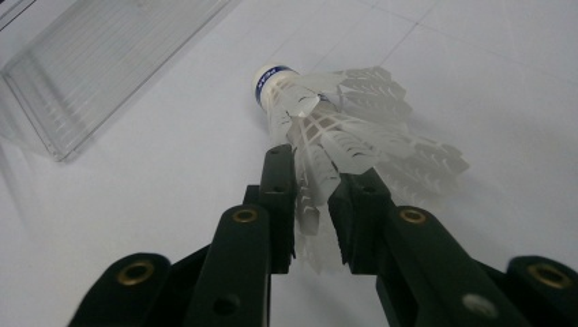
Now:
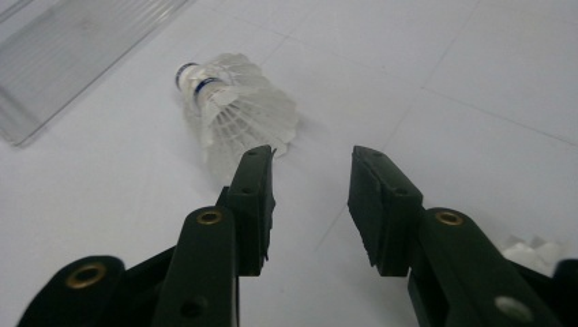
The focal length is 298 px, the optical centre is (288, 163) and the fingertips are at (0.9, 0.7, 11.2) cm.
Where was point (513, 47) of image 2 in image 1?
out of view
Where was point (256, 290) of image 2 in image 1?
out of view
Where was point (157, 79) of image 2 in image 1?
[226, 79]
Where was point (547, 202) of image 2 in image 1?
out of view
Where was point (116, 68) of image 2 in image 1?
[176, 61]
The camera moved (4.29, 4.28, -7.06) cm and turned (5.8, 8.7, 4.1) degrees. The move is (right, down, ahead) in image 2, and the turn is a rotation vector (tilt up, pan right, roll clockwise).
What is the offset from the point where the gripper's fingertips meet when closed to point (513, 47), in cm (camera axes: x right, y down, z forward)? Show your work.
Match in image 1: out of view, so can't triangulate
Estimated depth ≈ 21.4 cm
Right of the camera ≈ 16.4 cm
Down from the camera ≈ -8.5 cm
From the fingertips = (right, down, depth) - fingertips = (16.4, -8.5, 21.4) - (0.9, 0.7, 11.2) = (15.5, -9.2, 10.2) cm
Would closing now pinch that exact spot? no
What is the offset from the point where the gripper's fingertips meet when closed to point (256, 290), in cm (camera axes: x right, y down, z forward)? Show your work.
Match in image 1: out of view, so can't triangulate
Estimated depth ≈ 16.3 cm
Right of the camera = (x - centre x) · depth / focal length = (256 - 288) · 16.3 / 298 = -1.8 cm
Down from the camera = (y - centre y) · depth / focal length = (290 - 163) · 16.3 / 298 = 6.9 cm
From the fingertips = (right, down, depth) - fingertips = (-1.8, 6.9, 16.3) - (0.9, 0.7, 11.2) = (-2.7, 6.2, 5.1) cm
Would closing now pinch that exact spot? no
